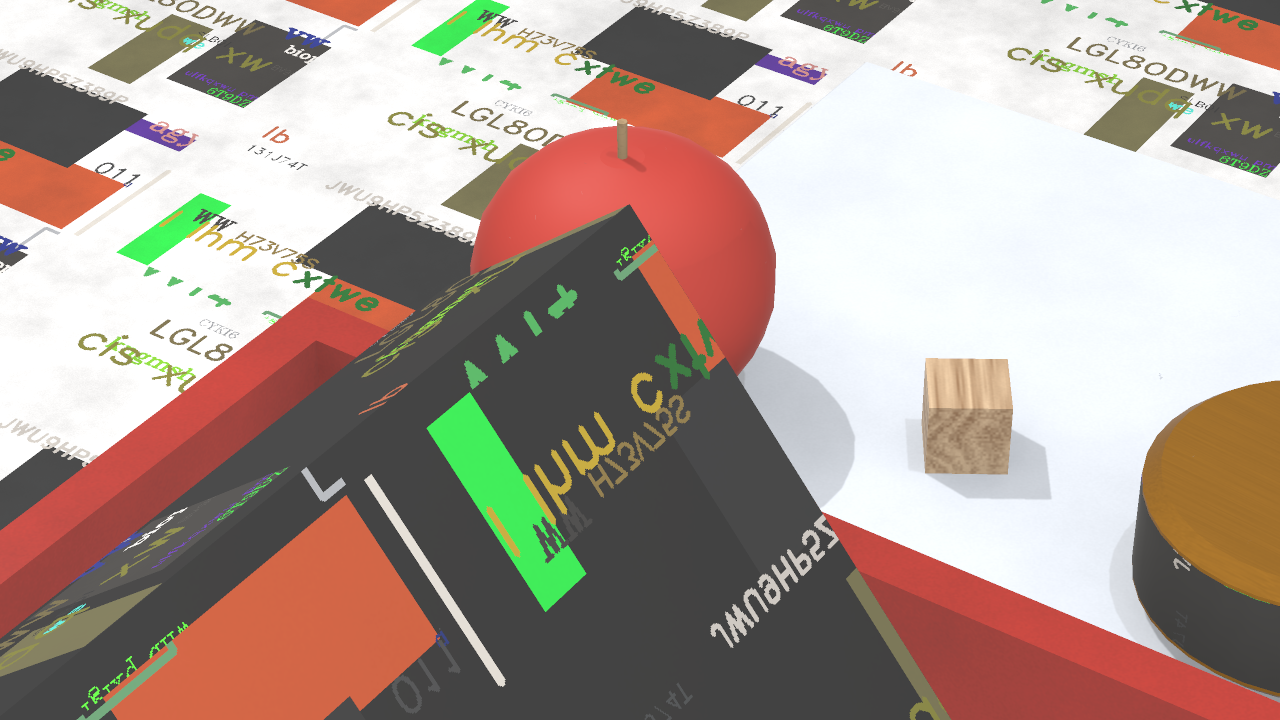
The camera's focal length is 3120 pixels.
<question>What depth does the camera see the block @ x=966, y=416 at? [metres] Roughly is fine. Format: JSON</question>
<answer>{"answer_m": 0.77}</answer>
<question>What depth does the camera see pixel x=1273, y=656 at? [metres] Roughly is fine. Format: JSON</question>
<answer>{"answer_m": 0.70}</answer>
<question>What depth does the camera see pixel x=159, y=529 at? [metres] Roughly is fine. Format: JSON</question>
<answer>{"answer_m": 0.50}</answer>
